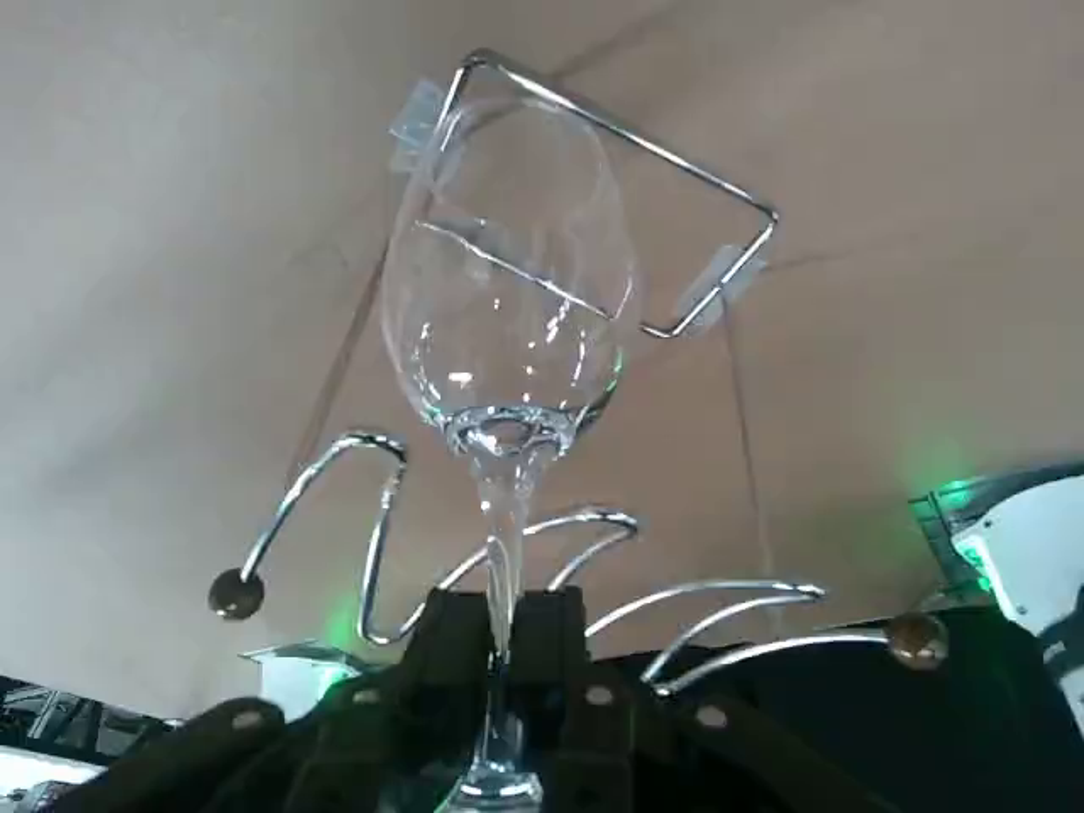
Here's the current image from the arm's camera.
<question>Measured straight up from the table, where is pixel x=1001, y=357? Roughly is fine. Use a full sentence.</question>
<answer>Pixel x=1001, y=357 is 0 mm above the table.</answer>
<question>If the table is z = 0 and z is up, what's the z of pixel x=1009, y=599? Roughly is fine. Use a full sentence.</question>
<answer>Pixel x=1009, y=599 is 86 mm above the table.</answer>
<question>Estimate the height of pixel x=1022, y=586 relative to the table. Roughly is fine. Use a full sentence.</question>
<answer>Relative to the table, the height of pixel x=1022, y=586 is 80 mm.</answer>
